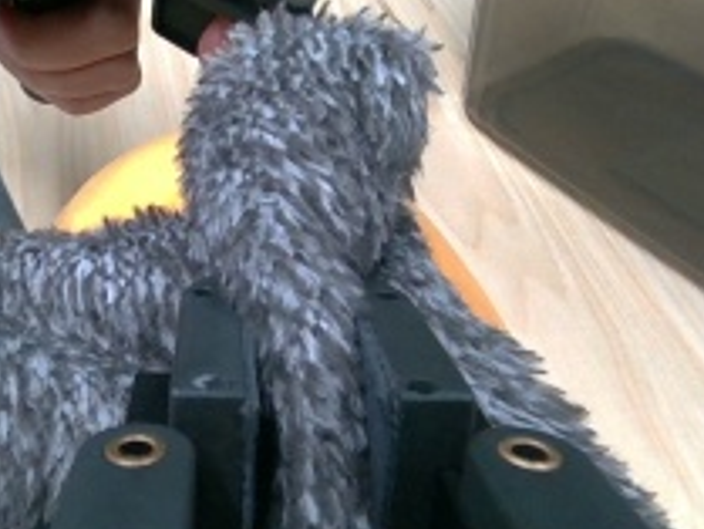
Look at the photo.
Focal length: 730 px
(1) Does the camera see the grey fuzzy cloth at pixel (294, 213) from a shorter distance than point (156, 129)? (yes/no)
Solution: yes
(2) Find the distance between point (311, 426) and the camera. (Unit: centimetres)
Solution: 8.1 centimetres
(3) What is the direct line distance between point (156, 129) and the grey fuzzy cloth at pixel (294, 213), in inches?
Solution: 10.0 inches
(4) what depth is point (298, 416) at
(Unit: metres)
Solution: 0.081 metres
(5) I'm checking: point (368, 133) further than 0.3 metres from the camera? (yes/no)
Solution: no
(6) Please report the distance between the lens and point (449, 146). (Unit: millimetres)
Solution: 342 millimetres
